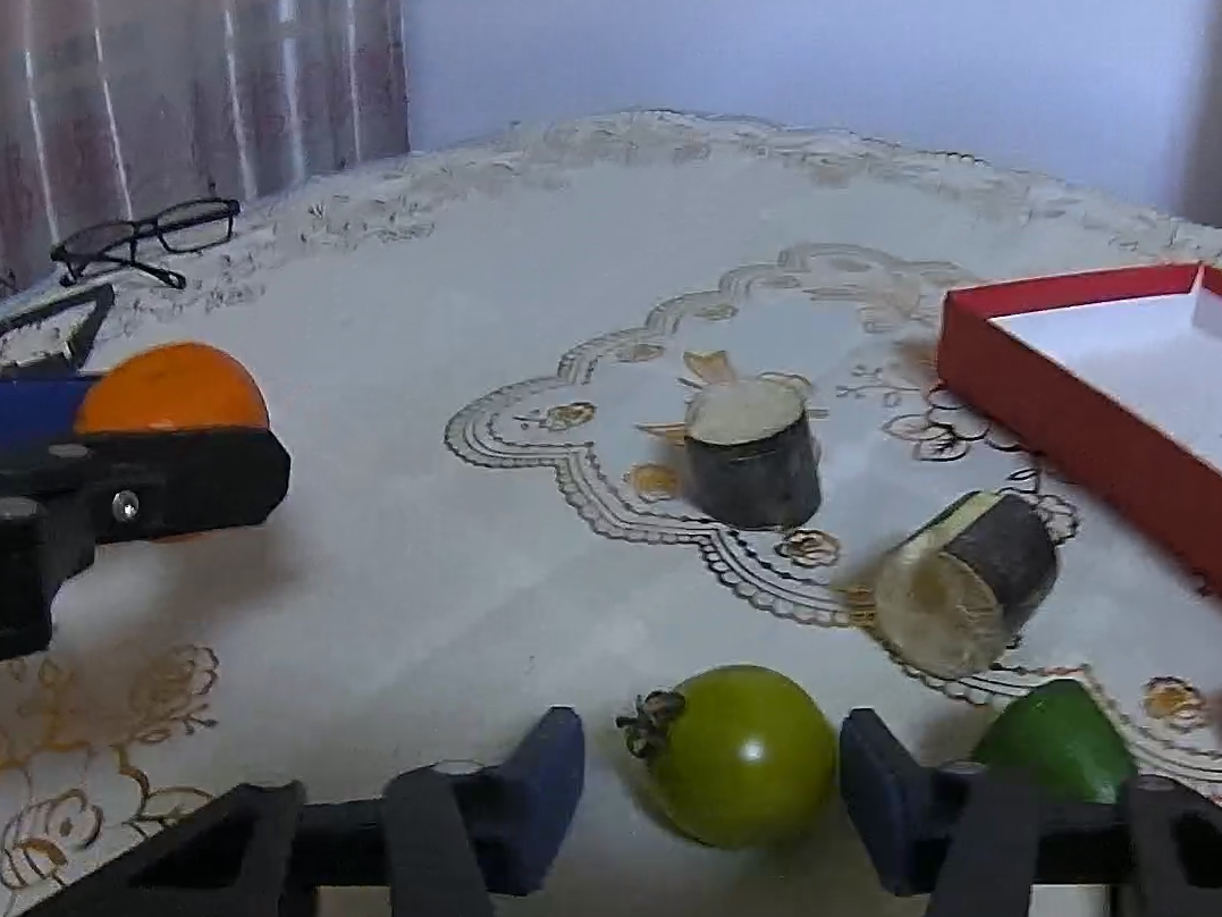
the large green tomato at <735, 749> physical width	3 cm.
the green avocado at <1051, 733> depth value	14 cm.
